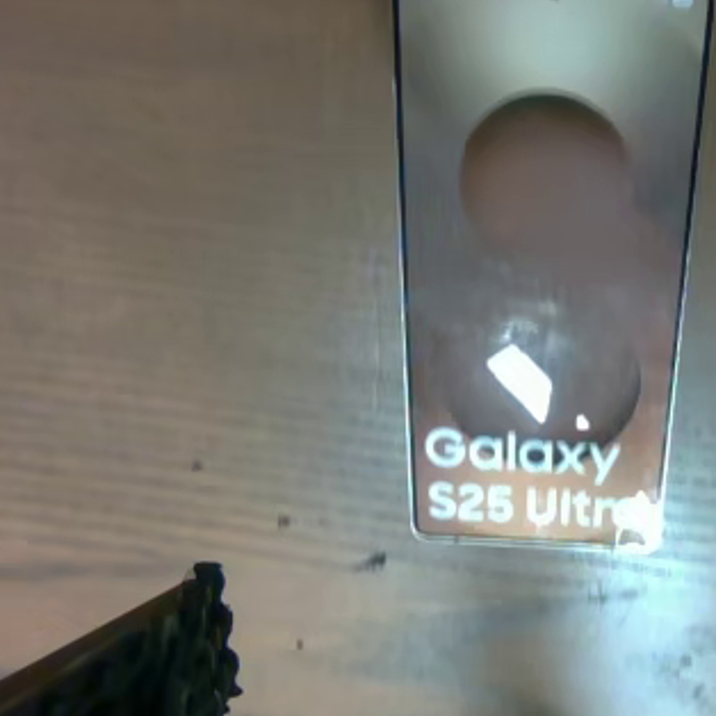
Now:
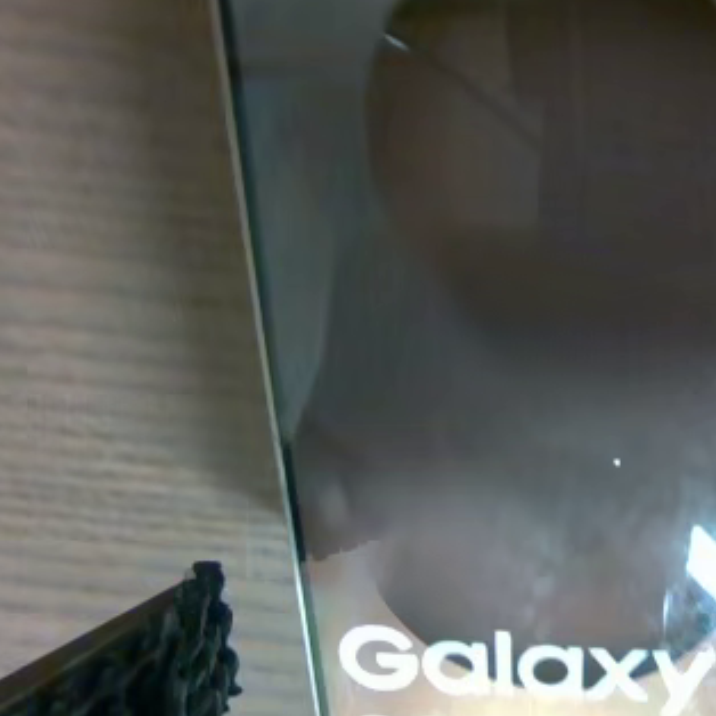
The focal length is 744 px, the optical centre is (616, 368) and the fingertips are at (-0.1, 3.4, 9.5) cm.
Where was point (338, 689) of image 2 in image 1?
[422, 466]
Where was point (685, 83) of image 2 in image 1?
[601, 166]
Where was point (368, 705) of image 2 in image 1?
[437, 475]
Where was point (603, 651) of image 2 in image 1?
[563, 442]
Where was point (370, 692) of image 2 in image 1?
[439, 467]
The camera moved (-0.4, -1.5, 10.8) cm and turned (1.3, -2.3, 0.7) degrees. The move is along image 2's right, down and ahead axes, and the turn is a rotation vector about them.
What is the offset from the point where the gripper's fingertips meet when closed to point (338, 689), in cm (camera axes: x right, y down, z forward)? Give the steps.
Same point in image 1: (422, 466)
Lens distortion: small
Corrected for the turn = (422, 466) rotated by (-1.3, 2.3, -0.7) degrees = (454, 484)
Shift in y = 484 - 689 = -205 px
Pixels from centre = 484 - 368 = 116 px
Depth = (focal length · move down - pixels from centre · move ahead) / shift = (744 · (-1.5) - 116 · 10.8) / (-205) = (-1116 - 1252.8) / (-205) = -2368.8 / (-205) = 11.6 cm
Right of the camera = (x - centre x) · depth / focal length = (338 - 616) · 11.6 / 744 = -4.3 cm
Down from the camera = (y - centre y) · depth / focal length = (689 - 368) · 11.6 / 744 = 5.0 cm
From the fingertips = (right, down, depth) - fingertips = (-4.3, 5.0, 11.6) - (-0.1, 3.4, 9.5) = (-4.2, 1.6, 2.1) cm
Between the fingers? no
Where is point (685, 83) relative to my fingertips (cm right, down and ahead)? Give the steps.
Same point in image 1: (601, 166)
Lens distortion: small
Corrected for the turn = (601, 166) rotated by (-1.3, 2.3, -0.7) degrees = (629, 184)
Shift in y = 184 - 83 = 101 px
Pixels from centre = 184 - 368 = -184 px
Depth = (focal length · move down - pixels from centre · move ahead) / shift = (744 · (-1.5) - (-184) · 10.8) / 101 = (-1116 - (-1987.2)) / 101 = 871.2 / 101 = 8.6 cm
Right of the camera = (x - centre x) · depth / focal length = (685 - 616) · 8.6 / 744 = 0.8 cm
Down from the camera = (y - centre y) · depth / focal length = (83 - 368) · 8.6 / 744 = -3.3 cm
From the fingertips = (right, down, depth) - fingertips = (0.8, -3.3, 8.6) - (-0.1, 3.4, 9.5) = (0.9, -6.7, -0.9) cm
Between the fingers? no
